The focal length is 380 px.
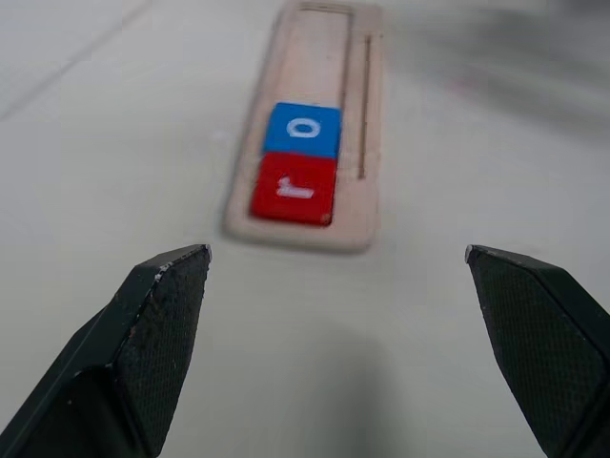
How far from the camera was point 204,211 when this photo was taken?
0.146 m

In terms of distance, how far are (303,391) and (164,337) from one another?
2.06 inches

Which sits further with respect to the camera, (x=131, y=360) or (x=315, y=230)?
(x=315, y=230)

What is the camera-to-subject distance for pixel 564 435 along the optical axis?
0.210ft

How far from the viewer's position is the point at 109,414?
0.058 meters

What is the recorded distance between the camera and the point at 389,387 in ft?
0.358

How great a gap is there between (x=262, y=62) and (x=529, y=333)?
178mm

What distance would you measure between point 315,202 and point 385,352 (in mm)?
61

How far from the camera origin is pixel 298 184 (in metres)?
0.150

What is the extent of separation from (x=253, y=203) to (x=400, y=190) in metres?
0.059

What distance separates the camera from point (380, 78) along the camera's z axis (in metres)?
0.193

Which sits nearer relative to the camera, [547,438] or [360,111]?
[547,438]

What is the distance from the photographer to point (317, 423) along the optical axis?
4.10 inches

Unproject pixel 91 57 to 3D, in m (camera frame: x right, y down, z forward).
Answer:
(-0.114, -0.092, 0.199)

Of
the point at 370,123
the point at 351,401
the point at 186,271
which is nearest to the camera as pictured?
the point at 186,271

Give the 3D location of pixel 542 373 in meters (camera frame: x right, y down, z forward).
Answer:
(0.045, 0.027, 0.070)

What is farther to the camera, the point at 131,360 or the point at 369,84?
the point at 369,84

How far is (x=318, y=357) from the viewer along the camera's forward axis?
0.373 ft

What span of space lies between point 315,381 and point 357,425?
0.054ft

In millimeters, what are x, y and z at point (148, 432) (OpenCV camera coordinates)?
(-27, 35, 65)

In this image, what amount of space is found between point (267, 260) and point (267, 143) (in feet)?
0.180

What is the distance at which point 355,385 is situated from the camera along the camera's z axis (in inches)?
4.33

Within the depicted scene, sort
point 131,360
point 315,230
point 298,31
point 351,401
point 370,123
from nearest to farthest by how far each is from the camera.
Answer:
point 131,360 → point 351,401 → point 315,230 → point 370,123 → point 298,31
